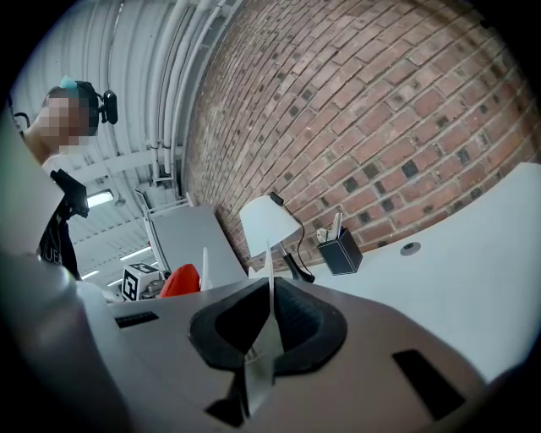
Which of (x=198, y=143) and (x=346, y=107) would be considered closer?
(x=346, y=107)

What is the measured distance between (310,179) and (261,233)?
27.6 cm

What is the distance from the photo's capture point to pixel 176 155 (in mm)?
1555

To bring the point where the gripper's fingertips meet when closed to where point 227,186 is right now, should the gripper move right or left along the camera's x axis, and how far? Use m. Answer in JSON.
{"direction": "left", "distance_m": 0.318}

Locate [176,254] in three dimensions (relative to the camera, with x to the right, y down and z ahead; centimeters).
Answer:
(-67.4, 27.0, 76.0)

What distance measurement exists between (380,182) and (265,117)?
1.782ft

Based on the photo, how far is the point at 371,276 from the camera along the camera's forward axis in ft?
0.868

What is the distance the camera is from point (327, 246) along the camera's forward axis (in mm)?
368

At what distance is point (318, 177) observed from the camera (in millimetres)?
445

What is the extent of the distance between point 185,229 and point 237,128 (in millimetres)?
806

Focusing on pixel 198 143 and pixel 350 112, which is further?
pixel 198 143

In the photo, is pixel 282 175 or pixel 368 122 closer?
pixel 368 122

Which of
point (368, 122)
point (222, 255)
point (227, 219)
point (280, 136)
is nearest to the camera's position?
point (368, 122)

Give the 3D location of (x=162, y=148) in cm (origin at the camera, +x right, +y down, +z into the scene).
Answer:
(-135.6, -84.3, 119.1)

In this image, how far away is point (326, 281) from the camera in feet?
1.258

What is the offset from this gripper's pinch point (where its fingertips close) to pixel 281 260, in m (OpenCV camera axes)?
(0.068, 0.214, 0.626)

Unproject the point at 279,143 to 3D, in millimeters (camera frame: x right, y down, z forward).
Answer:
(34, -315, 508)

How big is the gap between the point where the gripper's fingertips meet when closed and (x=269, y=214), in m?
0.316

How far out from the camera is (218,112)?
0.724m

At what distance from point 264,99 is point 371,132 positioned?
486 mm

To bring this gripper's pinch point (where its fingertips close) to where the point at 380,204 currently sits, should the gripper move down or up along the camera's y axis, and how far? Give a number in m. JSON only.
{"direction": "up", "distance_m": 0.090}

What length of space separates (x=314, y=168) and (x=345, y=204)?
0.563ft

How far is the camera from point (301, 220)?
1.830 feet

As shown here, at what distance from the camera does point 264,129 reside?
535 mm

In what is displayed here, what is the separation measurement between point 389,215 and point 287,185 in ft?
1.311

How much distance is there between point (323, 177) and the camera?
17.02 inches

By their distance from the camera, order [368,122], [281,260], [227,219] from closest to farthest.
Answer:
1. [368,122]
2. [281,260]
3. [227,219]
